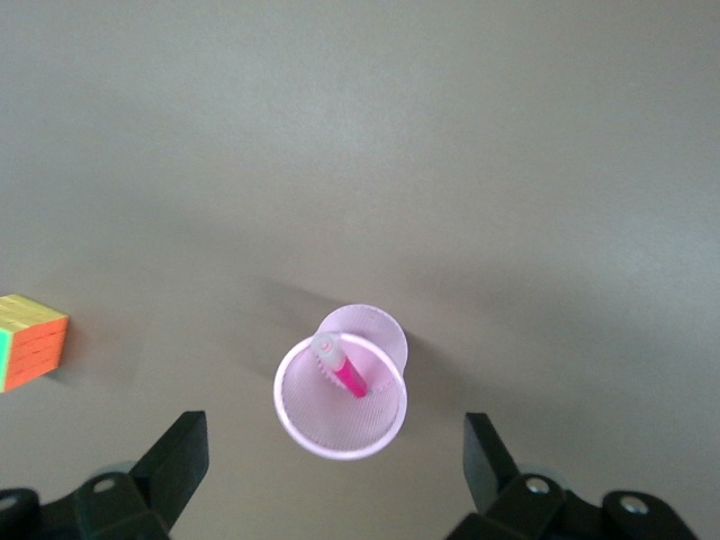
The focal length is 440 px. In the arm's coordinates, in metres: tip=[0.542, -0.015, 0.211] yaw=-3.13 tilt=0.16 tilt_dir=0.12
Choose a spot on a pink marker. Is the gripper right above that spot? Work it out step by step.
Pink marker: at (326, 343)
Going straight down, the gripper lands at: (380, 343)
Offset right in the image ~ -0.030 m
Offset up in the image ~ 0.007 m
Image right, in the arm's axes = (cos(yaw), sin(yaw)) = (cos(-3.13), sin(-3.13)) = (-1.000, -0.012)
Image up, in the arm's axes = (-sin(yaw), cos(yaw)) = (0.012, -1.000)
Move = offset right * image right + offset up * image up = -0.030 * (-1.000, -0.012) + 0.007 * (0.012, -1.000) = (0.030, -0.007) m
Target = tip + move = (0.542, -0.015) + (0.030, -0.007) = (0.572, -0.022) m
Distance to move = sqrt(0.030**2 + (-0.007)**2) = 0.031 m
Lined up (within 0.02 m)? 0.031 >= 0.02, so no
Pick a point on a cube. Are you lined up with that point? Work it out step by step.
Cube: at (34, 329)
Going straight down, the gripper lands at: (380, 343)
Offset right in the image ~ -0.317 m
Offset up in the image ~ -0.005 m, after correcting for the viewing angle (in raw pixels, the point is above the landing spot)
Image right, in the arm's axes = (cos(yaw), sin(yaw)) = (cos(-3.13), sin(-3.13)) = (-1.000, -0.012)
Image up, in the arm's axes = (-sin(yaw), cos(yaw)) = (0.012, -1.000)
Move = offset right * image right + offset up * image up = -0.317 * (-1.000, -0.012) + (-0.005) * (0.012, -1.000) = (0.317, 0.009) m
Target = tip + move = (0.542, -0.015) + (0.317, 0.009) = (0.859, -0.006) m
Distance to move = sqrt(0.317**2 + 0.009**2) = 0.317 m
Lined up (within 0.02 m)? 0.317 >= 0.02, so no
